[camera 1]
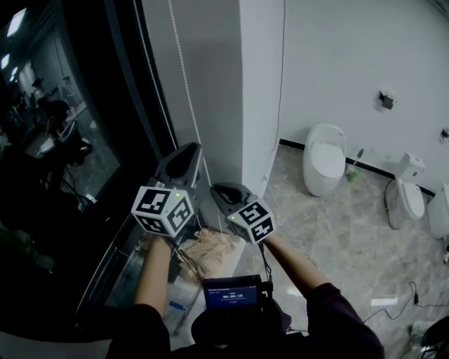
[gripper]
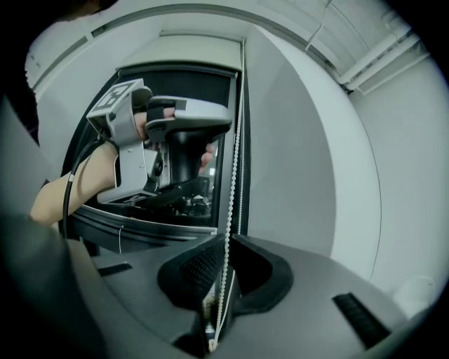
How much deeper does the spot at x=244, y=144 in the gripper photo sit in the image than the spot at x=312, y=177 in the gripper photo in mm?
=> 201
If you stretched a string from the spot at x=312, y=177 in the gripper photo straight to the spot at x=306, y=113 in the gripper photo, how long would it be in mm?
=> 107
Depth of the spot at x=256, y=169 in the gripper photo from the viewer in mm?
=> 300
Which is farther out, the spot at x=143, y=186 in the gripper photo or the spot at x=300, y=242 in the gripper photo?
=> spot at x=300, y=242 in the gripper photo
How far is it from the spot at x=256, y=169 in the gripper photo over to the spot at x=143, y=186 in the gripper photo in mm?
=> 275
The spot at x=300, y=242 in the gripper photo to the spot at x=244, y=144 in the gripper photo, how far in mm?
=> 302
